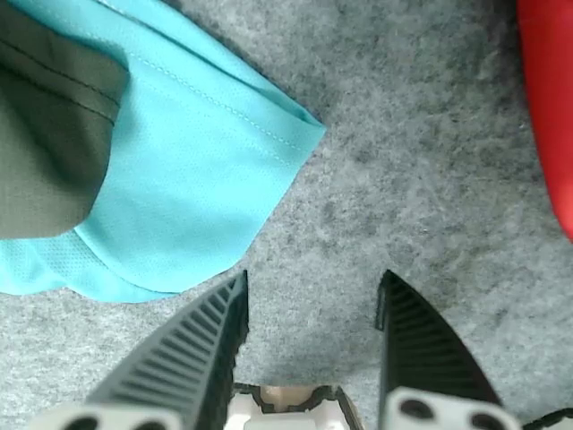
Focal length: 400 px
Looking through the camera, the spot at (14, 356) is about twenty-two centimetres away.
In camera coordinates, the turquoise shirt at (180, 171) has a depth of sixteen centimetres.
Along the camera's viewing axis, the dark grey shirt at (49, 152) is twelve centimetres out.
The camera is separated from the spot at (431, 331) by ten centimetres.
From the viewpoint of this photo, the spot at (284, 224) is eighteen centimetres away.
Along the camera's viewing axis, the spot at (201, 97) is fourteen centimetres out.
